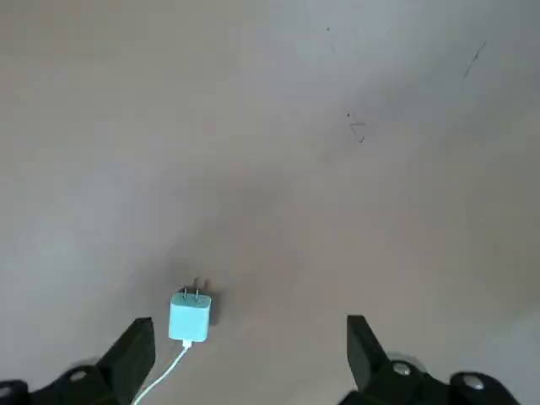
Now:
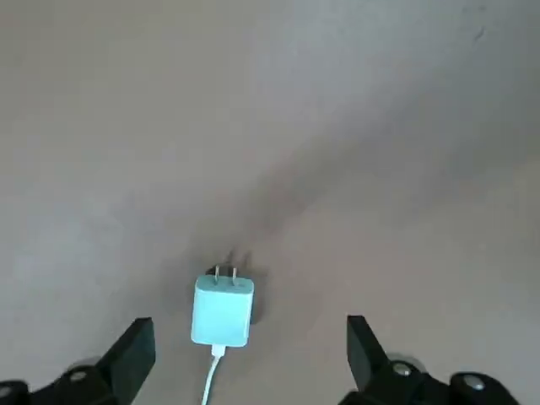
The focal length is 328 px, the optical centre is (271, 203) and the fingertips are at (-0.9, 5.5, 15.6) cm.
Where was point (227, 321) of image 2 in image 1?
[192, 326]
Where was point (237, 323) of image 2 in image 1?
[199, 327]
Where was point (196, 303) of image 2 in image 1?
[171, 313]
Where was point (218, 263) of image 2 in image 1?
[186, 286]
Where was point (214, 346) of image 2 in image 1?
[184, 340]
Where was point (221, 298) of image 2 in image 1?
[188, 310]
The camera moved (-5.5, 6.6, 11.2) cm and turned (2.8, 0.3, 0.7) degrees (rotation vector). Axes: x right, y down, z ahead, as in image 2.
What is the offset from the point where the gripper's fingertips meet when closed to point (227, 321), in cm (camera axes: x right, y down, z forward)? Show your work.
Match in image 1: (192, 326)
Lens distortion: small
Without the rotation = (192, 326) rotated by (-2.8, -0.3, -0.7) degrees = (190, 346)
Disparity in x = 190 - 227 = -37 px
Pixels from centre = 190 - 271 = -81 px
Depth = (focal length * move right - pixels from centre * move ahead) / disparity = (328 * (-5.5) - (-81) * 11.2) / (-37) = (-1804 - (-907.2)) / (-37) = -896.8 / (-37) = 24.2 cm
Right of the camera = (x - centre x) * depth / focal length = (227 - 271) * 24.2 / 328 = -3.2 cm
Down from the camera = (y - centre y) * depth / focal length = (321 - 203) * 24.2 / 328 = 8.7 cm
From the fingertips = (right, down, depth) - fingertips = (-3.2, 8.7, 24.2) - (-0.9, 5.5, 15.6) = (-2.3, 3.2, 8.6) cm
Is that point where the fingertips would close? no
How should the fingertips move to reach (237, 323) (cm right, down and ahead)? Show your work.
Match in image 1: (199, 327)
Lens distortion: small
Without the rotation = (199, 327) rotated by (-2.8, -0.3, -0.7) degrees = (197, 347)
Disparity in x = 197 - 237 = -40 px
Pixels from centre = 197 - 271 = -74 px
Depth = (focal length * move right - pixels from centre * move ahead) / disparity = (328 * (-5.5) - (-74) * 11.2) / (-40) = (-1804 - (-828.8)) / (-40) = -975.2 / (-40) = 24.4 cm
Right of the camera = (x - centre x) * depth / focal length = (237 - 271) * 24.4 / 328 = -2.5 cm
Down from the camera = (y - centre y) * depth / focal length = (323 - 203) * 24.4 / 328 = 8.9 cm
From the fingertips = (right, down, depth) - fingertips = (-2.5, 8.9, 24.4) - (-0.9, 5.5, 15.6) = (-1.6, 3.4, 8.8) cm
Is that point where the fingertips would close? no
